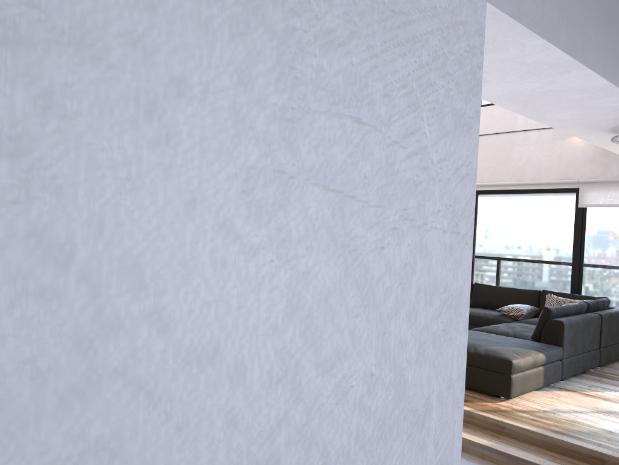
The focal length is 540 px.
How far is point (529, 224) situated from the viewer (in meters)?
7.59

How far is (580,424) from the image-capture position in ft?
12.7

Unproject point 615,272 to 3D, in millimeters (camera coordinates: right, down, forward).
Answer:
(3860, 395, 6758)

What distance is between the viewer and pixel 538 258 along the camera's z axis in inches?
295

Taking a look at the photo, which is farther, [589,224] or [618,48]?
[589,224]

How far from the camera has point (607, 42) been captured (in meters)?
2.43

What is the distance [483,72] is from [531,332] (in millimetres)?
3846

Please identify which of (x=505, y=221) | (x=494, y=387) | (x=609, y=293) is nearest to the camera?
(x=494, y=387)

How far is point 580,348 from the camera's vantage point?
528 cm

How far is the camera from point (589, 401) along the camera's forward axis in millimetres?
4480

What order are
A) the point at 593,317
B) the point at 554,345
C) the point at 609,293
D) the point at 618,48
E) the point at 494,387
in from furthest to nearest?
1. the point at 609,293
2. the point at 593,317
3. the point at 554,345
4. the point at 494,387
5. the point at 618,48

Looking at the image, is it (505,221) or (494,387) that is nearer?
(494,387)

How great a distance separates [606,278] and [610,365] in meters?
1.39

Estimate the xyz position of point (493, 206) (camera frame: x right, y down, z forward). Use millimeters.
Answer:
(2743, -506, 7988)

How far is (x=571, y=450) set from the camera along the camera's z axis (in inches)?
138

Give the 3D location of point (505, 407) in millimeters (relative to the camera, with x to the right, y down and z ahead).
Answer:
(1532, 1303, 4187)

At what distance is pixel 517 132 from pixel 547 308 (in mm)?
3426

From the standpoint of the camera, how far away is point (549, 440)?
3.62 m

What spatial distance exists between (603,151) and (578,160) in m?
0.31

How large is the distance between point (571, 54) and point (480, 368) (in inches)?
118

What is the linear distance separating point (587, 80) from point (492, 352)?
2647mm

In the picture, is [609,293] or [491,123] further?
[491,123]

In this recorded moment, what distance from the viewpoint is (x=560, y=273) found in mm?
7254
